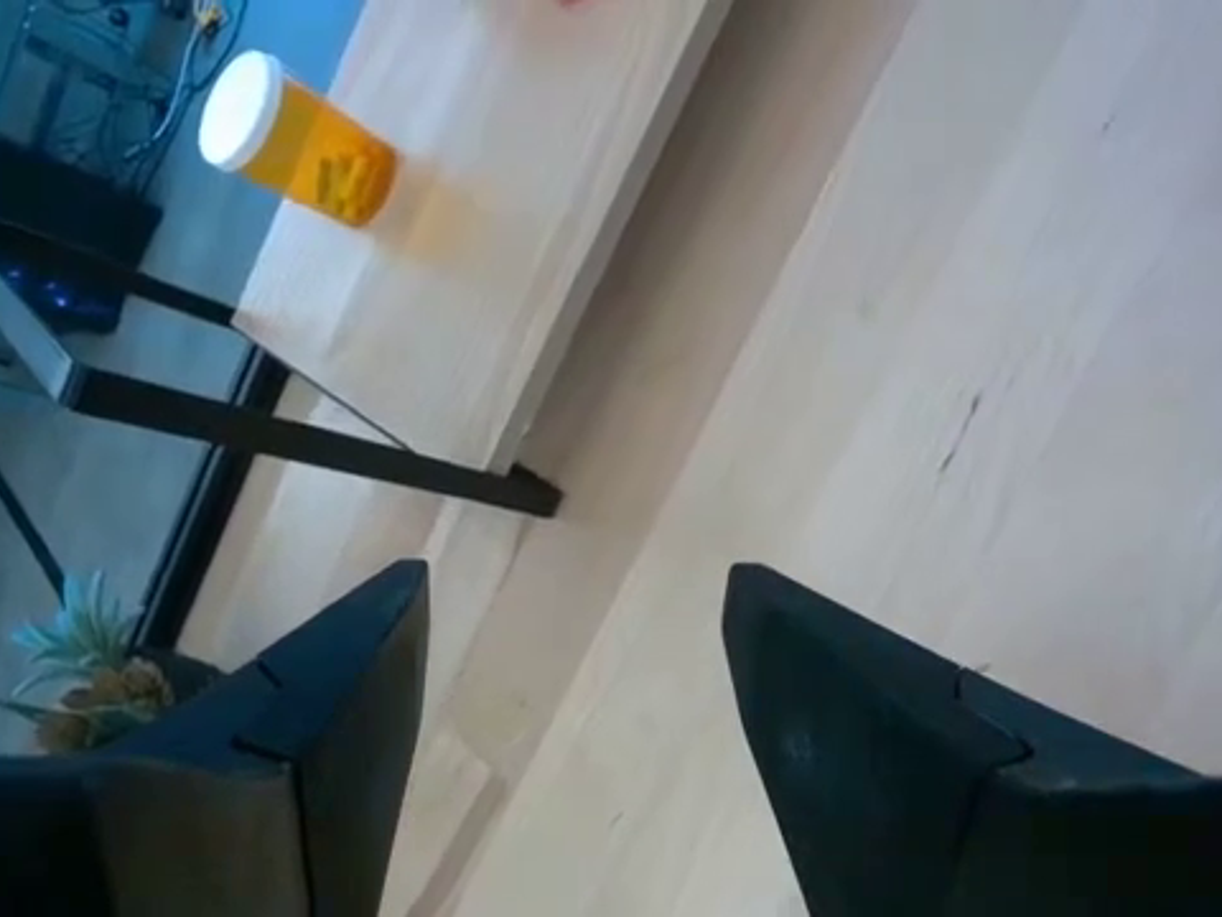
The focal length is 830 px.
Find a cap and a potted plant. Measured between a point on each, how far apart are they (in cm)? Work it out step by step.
Cap: at (245, 98), depth ≈ 31.3 cm
Potted plant: at (126, 683), depth ≈ 35.6 cm
Gap in the image plane ≈ 24.4 cm
Depth gap = 35.6 - 31.3 = 4.3 cm
Total distance = √(gap in the image plane² + depth gap²) = √(24.4² + 4.3²) = 24.8 cm
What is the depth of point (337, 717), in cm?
6.7
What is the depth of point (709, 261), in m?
0.291
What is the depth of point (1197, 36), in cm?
20.9
